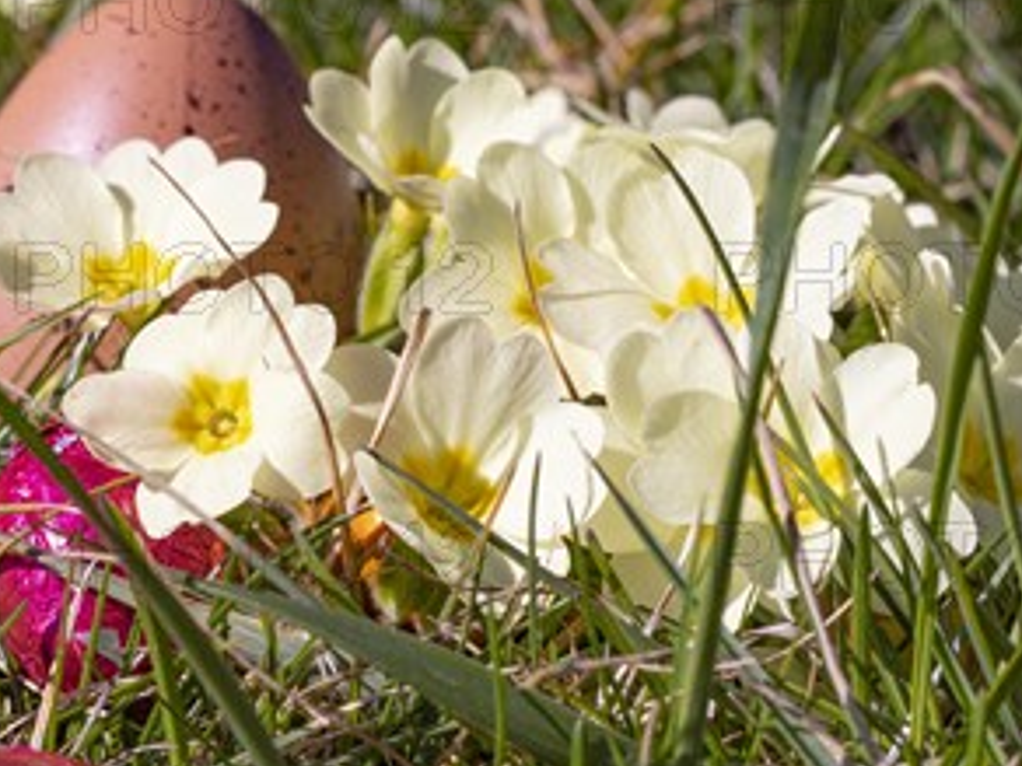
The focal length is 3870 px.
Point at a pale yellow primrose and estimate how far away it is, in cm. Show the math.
Location: (218, 407)
Edge pixels: (106, 456), (334, 344)
Apparent span = √((334 − 106)² + (456 − 344)²) = 254 px
True span ≈ 2.5 cm
Distance = focal length × true span ÷ apparent span = 3870 × 2.5 ÷ 254 = 38.1 cm
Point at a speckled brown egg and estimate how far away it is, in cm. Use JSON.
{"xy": [159, 103], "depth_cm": 41.8}
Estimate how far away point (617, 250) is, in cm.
39.3
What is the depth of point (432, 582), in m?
0.383
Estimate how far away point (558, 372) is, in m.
0.380
